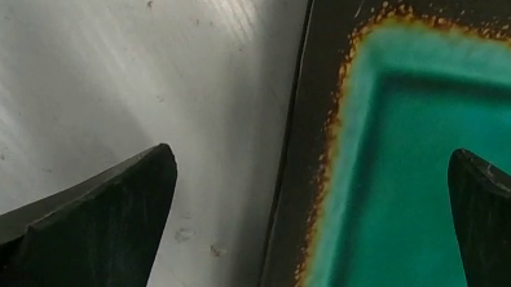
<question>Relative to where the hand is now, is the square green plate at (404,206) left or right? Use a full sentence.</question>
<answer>In the photo, the square green plate at (404,206) is found to the right of the gripper.</answer>
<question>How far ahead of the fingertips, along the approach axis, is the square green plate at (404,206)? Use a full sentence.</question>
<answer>The along-axis distance from the fingertips to the square green plate at (404,206) works out to 2.1 cm.</answer>
